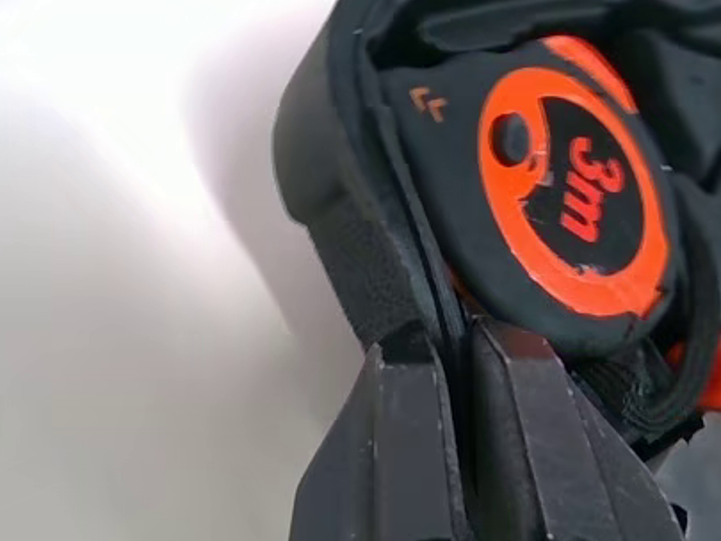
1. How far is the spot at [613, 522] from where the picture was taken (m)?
0.061 meters
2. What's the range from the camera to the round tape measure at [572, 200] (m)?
0.117 meters
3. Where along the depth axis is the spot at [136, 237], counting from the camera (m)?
0.140 meters
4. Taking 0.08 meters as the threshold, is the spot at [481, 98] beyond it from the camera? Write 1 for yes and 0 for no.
1
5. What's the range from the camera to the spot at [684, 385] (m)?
0.123 meters
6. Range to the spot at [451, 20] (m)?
0.129 meters
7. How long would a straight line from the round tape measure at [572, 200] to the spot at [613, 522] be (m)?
0.067 meters
